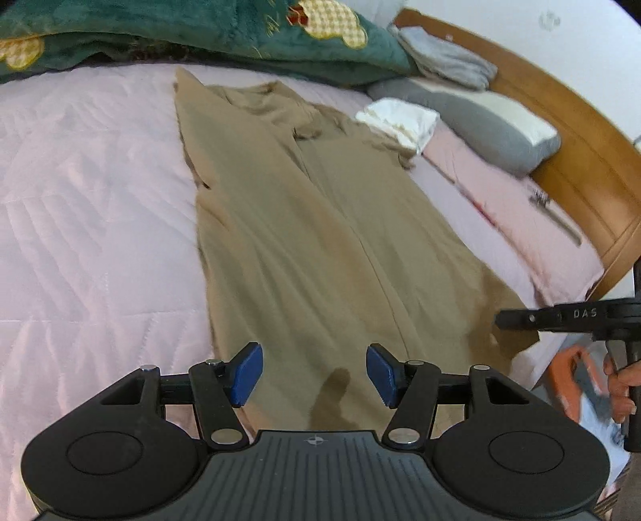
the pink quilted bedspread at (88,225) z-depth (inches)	6.6
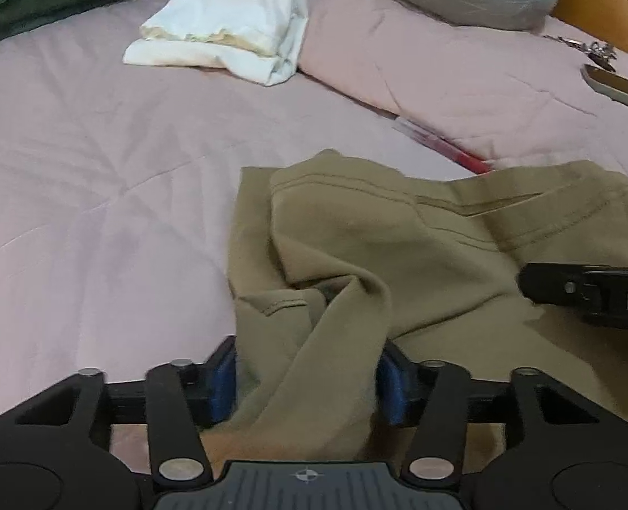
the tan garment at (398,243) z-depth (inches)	6.3
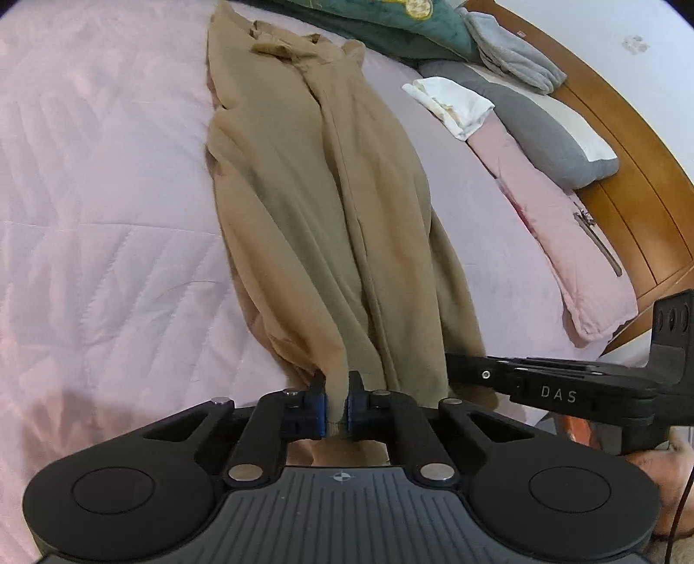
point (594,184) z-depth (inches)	26.9
